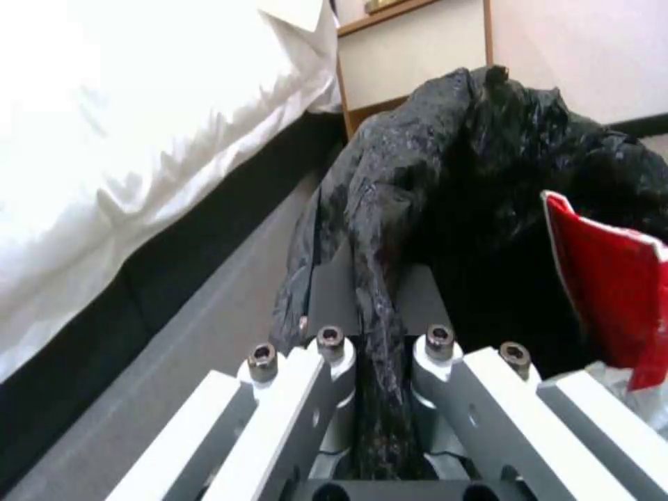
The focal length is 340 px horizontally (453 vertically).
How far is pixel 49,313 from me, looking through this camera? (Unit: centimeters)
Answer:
Around 34.0 cm
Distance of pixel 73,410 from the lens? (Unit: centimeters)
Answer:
Around 39.2 cm
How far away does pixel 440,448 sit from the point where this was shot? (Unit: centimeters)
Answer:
Around 9.4 cm
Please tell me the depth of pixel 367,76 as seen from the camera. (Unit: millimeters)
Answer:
Around 913 mm
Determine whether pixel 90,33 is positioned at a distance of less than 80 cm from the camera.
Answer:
Yes
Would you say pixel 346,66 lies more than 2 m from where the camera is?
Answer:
No
